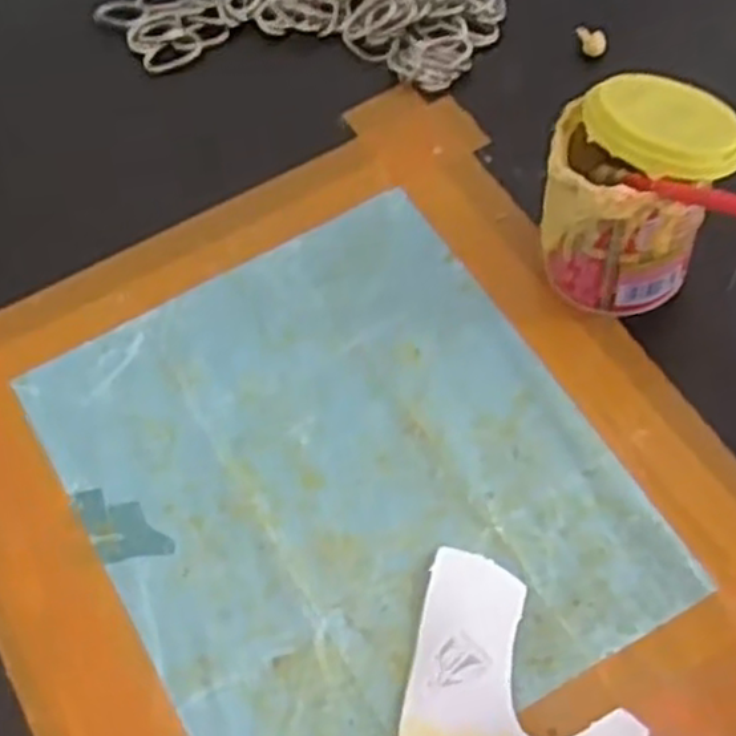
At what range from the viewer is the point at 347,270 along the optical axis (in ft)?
1.529

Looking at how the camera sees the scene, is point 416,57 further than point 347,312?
Yes

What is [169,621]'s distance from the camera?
1.234 ft

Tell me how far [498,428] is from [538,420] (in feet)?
0.057

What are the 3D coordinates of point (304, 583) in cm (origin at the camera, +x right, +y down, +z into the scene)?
(-2.5, 8.7, 37.7)

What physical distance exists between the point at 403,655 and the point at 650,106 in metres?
0.236

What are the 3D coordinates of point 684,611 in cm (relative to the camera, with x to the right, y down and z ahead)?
(12.3, 9.5, 35.7)

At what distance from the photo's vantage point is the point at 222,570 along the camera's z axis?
15.19 inches

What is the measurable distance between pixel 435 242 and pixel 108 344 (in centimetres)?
16.1

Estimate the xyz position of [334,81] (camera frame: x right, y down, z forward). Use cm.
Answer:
(-1.7, -15.0, 54.3)

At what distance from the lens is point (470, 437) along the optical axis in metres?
0.407

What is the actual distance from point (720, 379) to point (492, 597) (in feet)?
0.503

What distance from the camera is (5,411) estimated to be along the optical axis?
17.24 inches

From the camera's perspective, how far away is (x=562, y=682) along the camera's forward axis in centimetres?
34.4

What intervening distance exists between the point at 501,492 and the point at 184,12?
1.142 feet

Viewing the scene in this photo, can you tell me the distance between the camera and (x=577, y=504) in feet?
1.261

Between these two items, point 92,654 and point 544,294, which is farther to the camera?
point 544,294

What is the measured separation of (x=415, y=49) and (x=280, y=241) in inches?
5.37

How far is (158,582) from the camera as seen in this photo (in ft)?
1.267

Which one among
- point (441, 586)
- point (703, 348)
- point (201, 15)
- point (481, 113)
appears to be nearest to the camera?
point (441, 586)

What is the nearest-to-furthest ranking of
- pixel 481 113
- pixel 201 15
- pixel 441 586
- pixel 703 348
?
1. pixel 441 586
2. pixel 703 348
3. pixel 481 113
4. pixel 201 15

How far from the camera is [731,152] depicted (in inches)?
15.17
